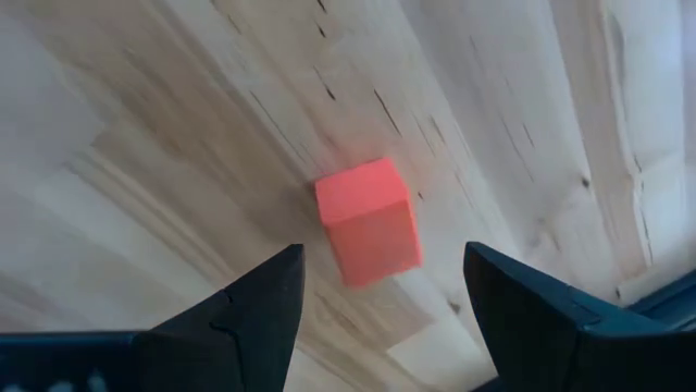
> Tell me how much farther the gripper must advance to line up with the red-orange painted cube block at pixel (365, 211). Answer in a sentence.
The red-orange painted cube block at pixel (365, 211) lies ahead of the gripper tips, along the gripper axis, by 1.1 cm.
